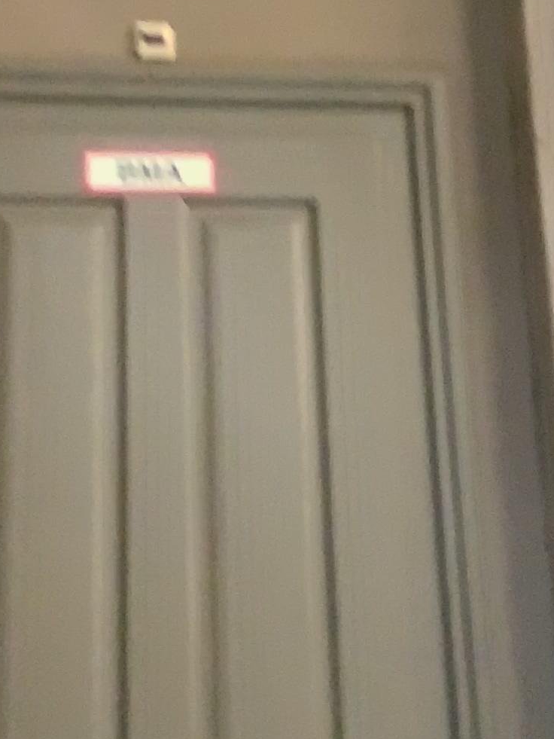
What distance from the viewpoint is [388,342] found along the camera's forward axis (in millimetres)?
2643

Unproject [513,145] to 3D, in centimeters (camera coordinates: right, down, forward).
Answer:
(56, -53, 282)

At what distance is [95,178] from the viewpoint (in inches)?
104

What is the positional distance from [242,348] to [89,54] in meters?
0.80

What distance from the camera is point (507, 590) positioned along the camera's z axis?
265 centimetres

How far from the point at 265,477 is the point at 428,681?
54 cm

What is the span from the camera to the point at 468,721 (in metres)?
2.52

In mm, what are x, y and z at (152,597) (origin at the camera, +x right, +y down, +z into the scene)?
(-253, 461, 2486)

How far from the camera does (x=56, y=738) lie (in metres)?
2.41

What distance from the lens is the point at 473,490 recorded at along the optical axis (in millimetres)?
2626

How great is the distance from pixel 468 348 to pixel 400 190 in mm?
388

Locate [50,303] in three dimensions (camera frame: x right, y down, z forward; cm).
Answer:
(-48, -14, 259)

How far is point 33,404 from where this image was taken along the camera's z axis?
2.54 metres

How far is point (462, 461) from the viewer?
262 centimetres

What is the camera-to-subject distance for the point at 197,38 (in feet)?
9.39
